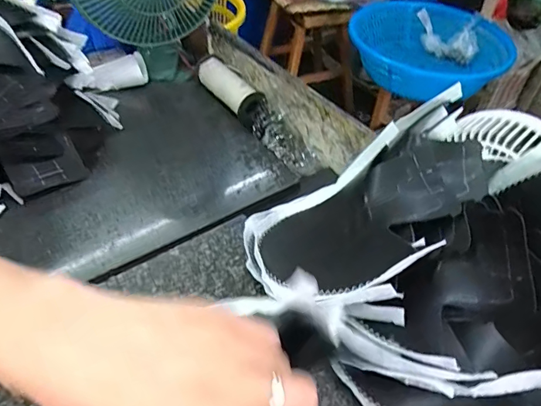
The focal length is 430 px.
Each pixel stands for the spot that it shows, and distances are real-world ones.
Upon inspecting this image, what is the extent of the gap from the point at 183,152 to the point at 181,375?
1.632 ft

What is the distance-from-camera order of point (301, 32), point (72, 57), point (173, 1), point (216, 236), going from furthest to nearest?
1. point (301, 32)
2. point (173, 1)
3. point (72, 57)
4. point (216, 236)

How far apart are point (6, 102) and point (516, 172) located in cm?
58.6

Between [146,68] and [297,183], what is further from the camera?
[146,68]

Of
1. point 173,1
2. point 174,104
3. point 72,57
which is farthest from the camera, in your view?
point 174,104

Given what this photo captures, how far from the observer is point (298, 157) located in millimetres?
666

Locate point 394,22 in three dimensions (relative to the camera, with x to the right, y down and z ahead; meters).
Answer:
(0.450, -0.653, 1.549)

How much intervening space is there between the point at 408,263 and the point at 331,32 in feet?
7.268

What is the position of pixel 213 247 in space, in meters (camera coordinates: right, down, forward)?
(-0.069, 0.055, 0.526)

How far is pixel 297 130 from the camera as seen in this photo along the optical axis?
0.690 metres

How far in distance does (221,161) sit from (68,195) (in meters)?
0.211

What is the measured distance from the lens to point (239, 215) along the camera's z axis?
1.867 ft

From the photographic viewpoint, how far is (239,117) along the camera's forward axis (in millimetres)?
716

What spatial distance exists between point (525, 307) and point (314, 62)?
7.022 ft

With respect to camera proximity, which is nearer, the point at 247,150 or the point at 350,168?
the point at 350,168

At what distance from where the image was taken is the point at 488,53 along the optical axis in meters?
1.459

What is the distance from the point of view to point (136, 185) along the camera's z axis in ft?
1.990

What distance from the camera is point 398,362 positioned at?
353mm

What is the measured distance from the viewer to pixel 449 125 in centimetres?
47.3

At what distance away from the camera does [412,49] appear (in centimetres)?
158.5

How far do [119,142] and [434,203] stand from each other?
48.1 cm

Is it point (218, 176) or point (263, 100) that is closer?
point (218, 176)

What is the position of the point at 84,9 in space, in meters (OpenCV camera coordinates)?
(-0.274, -0.285, 0.659)
